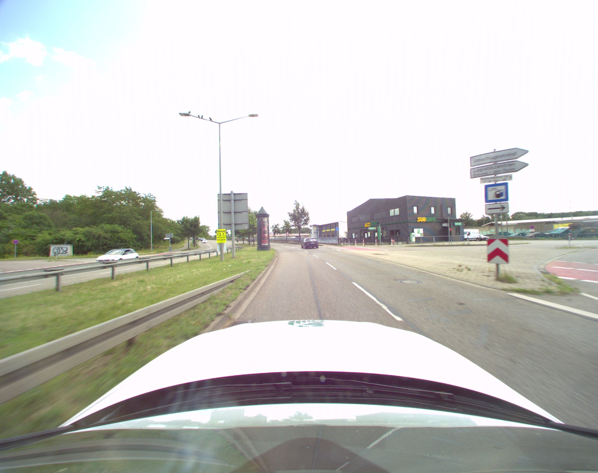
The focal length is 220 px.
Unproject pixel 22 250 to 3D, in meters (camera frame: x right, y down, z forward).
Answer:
(-46.27, 2.44, 36.87)

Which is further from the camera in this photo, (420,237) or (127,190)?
(127,190)

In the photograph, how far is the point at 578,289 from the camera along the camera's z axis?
18.0ft

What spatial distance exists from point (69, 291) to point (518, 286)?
529 inches

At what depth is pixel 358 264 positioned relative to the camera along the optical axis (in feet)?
38.8

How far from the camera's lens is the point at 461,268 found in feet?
30.7

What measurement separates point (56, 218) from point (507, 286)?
2946 inches

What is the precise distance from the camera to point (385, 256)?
625 inches

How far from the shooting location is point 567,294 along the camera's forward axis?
512 cm

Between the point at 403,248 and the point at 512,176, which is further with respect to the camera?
the point at 403,248

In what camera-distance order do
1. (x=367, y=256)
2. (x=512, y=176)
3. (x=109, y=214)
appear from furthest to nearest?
(x=109, y=214) → (x=367, y=256) → (x=512, y=176)

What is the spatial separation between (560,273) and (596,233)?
42.6 meters

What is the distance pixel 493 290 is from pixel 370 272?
13.4 ft

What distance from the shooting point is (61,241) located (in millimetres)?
38690

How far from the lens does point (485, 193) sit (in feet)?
23.3

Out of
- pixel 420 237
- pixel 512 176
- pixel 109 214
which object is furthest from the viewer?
pixel 109 214

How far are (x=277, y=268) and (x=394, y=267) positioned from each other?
5804mm

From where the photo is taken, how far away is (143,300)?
5.71m

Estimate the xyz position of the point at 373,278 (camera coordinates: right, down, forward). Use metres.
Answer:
(2.51, 1.51, 7.95)

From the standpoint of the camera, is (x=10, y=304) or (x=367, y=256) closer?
(x=10, y=304)

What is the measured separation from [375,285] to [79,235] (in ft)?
171

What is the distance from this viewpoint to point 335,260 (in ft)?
48.0

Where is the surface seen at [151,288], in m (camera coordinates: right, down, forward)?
(-4.83, 1.69, 7.14)
